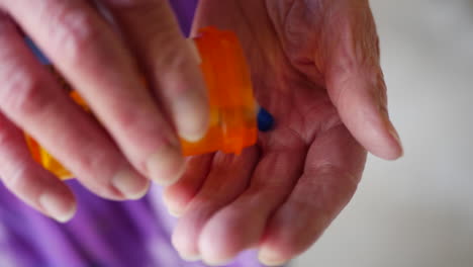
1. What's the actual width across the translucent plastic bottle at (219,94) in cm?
3.8
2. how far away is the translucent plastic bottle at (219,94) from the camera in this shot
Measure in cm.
22.6
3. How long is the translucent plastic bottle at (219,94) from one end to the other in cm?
7.0
